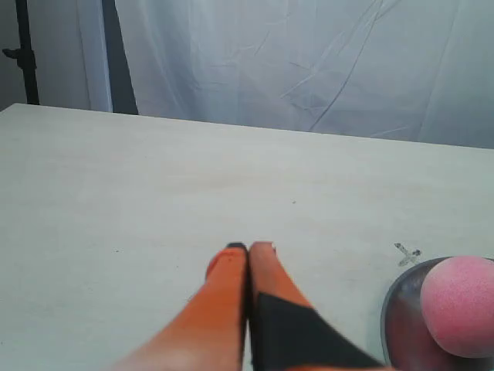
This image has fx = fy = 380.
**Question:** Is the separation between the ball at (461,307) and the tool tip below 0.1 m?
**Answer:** No.

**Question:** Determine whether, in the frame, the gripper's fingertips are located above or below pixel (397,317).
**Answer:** Above.

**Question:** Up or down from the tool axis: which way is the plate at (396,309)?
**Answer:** down

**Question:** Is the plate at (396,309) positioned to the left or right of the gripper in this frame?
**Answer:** right

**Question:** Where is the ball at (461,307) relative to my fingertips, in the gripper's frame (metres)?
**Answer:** right 0.159, down 0.126 and forward 0.132

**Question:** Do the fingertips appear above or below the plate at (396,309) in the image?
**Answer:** Above.

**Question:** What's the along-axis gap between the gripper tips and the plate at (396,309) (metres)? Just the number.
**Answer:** 0.172

